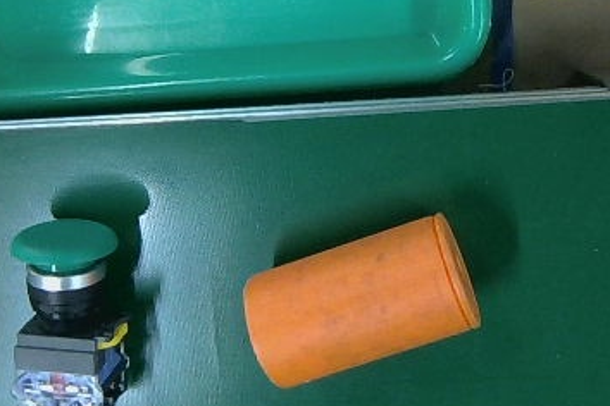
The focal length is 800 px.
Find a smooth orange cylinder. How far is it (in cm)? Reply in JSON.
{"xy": [381, 295], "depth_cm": 29.1}
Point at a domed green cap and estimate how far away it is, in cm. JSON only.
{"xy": [59, 246], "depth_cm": 31.3}
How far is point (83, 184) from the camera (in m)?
0.32
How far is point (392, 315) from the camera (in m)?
0.29
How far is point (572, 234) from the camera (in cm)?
31.9
